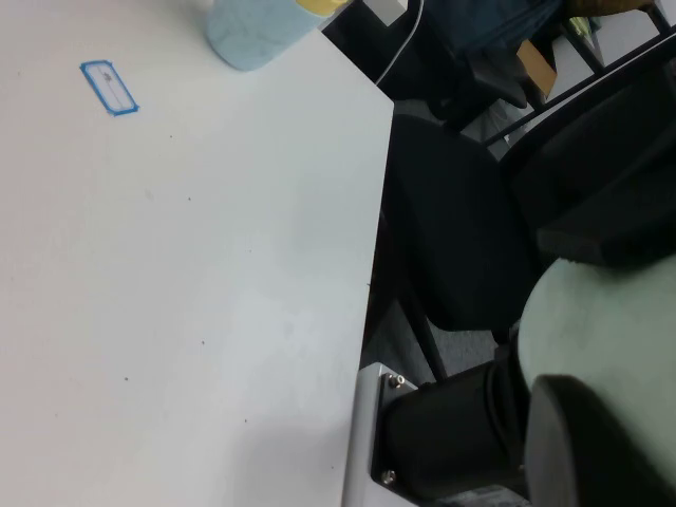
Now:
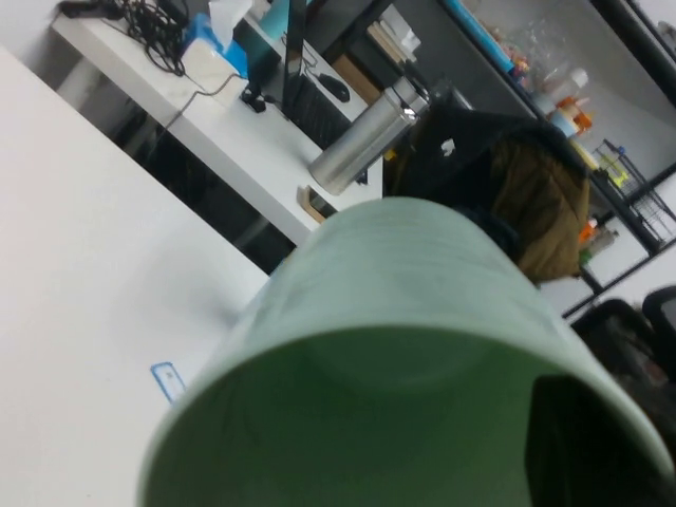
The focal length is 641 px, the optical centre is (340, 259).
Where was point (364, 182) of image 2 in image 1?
out of view
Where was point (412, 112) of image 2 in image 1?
out of view
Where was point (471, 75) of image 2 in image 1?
out of view
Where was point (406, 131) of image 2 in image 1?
out of view
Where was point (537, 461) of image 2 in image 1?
on the gripper
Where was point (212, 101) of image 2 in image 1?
out of view
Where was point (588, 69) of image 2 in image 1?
out of view
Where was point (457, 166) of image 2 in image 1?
out of view
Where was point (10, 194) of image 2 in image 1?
out of view
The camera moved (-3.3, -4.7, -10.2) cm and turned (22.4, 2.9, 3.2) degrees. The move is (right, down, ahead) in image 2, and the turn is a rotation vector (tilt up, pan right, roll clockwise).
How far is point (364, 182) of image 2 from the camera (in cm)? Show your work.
Same point in image 1: out of view, so can't triangulate
Estimated depth ≈ 136.7 cm
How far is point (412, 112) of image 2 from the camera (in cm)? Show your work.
Same point in image 1: out of view, so can't triangulate
Estimated depth ≈ 110.2 cm
